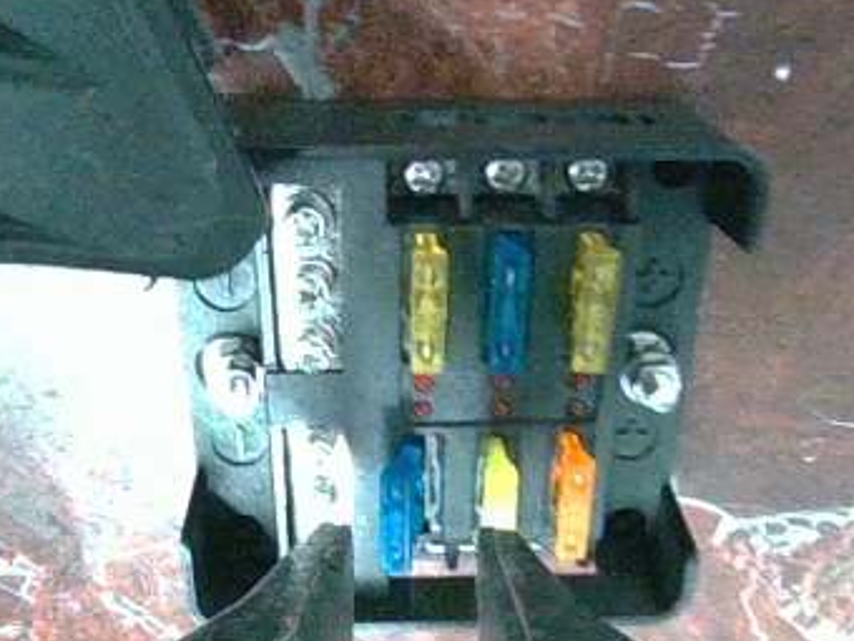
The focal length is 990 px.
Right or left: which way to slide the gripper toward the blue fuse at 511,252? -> Right
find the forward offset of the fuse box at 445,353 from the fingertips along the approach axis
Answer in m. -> 0.025m
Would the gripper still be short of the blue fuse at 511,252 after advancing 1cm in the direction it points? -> Yes
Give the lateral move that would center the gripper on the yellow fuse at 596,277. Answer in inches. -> Right: 1.2in
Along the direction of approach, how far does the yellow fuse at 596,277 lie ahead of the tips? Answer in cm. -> 2.5cm
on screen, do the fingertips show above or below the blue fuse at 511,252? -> Below
